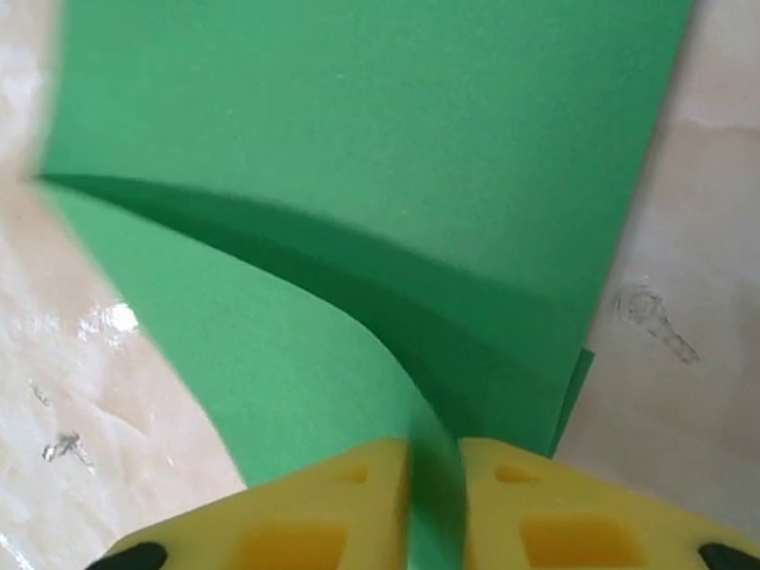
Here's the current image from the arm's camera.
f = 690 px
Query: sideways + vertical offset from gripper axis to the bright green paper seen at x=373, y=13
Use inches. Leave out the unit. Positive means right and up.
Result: (-0.4, 2.1)
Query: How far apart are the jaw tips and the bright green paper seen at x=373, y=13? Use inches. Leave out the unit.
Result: 2.7
